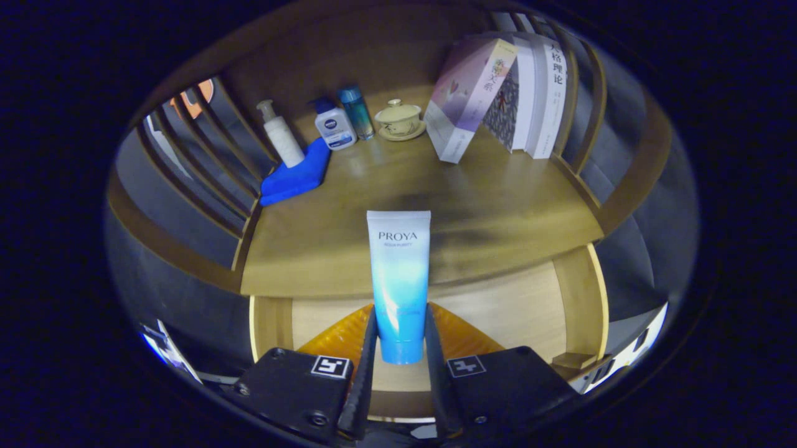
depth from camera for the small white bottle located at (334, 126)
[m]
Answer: 0.313
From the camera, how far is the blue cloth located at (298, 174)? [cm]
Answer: 31.2
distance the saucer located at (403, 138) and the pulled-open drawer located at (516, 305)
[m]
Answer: 0.370
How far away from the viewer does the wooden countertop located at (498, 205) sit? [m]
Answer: 0.223
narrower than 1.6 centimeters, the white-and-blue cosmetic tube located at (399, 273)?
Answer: nope
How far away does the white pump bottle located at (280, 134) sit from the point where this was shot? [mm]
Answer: 291
